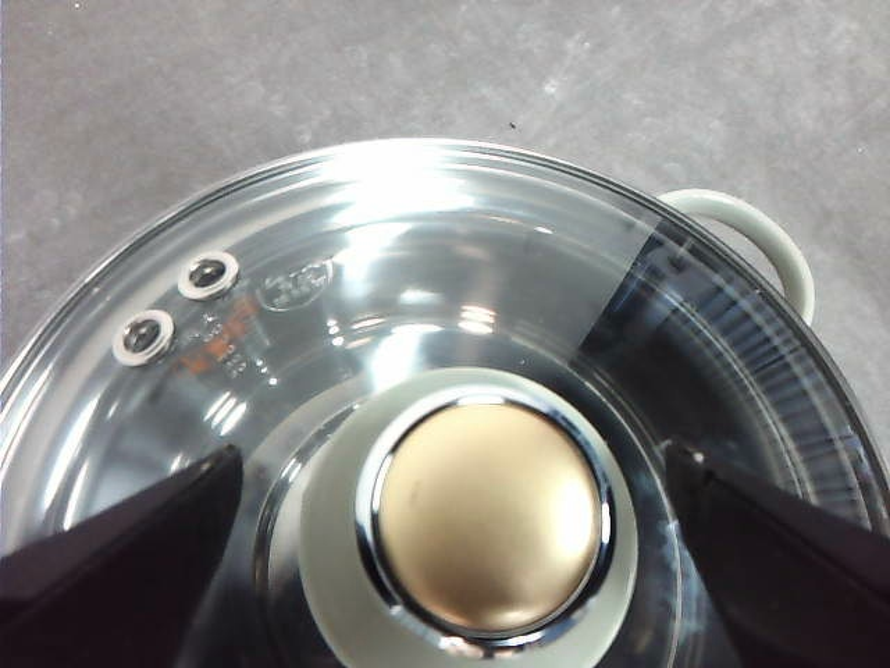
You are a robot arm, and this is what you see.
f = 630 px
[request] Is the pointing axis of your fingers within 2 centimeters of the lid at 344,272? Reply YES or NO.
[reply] NO
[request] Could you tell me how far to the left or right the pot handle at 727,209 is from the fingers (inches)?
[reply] That's 3.9 inches to the right.
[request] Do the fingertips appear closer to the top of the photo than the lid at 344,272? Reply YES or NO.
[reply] NO.
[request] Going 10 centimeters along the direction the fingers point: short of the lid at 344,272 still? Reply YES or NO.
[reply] NO
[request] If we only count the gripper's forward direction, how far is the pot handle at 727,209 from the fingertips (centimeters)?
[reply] Roughly 11.5 centimeters.
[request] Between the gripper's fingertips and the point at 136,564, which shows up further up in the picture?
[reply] In the picture, the gripper's fingertips appear further up.
